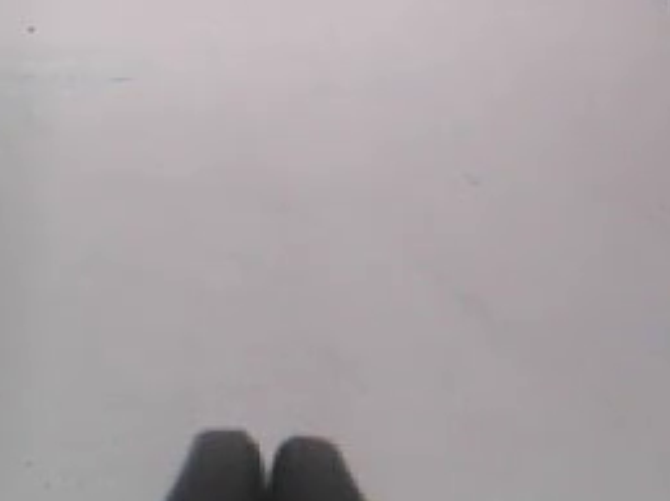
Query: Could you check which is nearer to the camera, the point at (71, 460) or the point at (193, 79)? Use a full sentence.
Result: For the point at (71, 460) versus the point at (193, 79), closer to the camera is the point at (71, 460).
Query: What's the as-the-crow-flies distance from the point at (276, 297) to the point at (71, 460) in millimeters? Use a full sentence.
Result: The Euclidean distance from the point at (276, 297) to the point at (71, 460) measures 84 millimetres.
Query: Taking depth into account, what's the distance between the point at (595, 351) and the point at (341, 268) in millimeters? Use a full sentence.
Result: In the real scene, the point at (595, 351) and the point at (341, 268) are separated by 80 millimetres, point to point.
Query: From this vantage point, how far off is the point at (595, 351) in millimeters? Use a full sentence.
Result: The camera's distance to the point at (595, 351) comes out to 370 millimetres.
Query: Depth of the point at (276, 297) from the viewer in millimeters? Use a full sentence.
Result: In this image, the depth of the point at (276, 297) is roughly 387 millimetres.
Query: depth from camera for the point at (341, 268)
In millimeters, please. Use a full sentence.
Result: In camera coordinates, the point at (341, 268) has a depth of 397 millimetres.
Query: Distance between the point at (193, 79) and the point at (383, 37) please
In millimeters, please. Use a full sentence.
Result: Measured in 3D, the distance from the point at (193, 79) to the point at (383, 37) is 81 millimetres.
